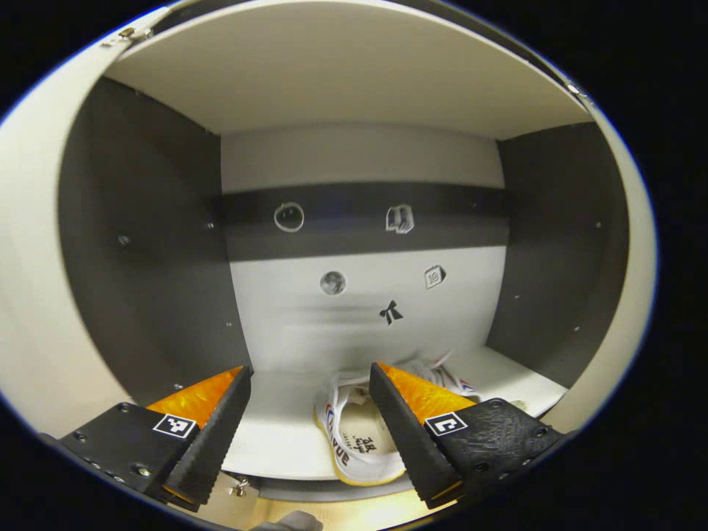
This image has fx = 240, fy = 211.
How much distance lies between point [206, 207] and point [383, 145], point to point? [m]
0.266
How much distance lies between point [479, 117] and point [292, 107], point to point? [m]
0.256
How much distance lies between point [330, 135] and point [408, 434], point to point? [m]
0.366
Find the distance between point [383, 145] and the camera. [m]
0.301
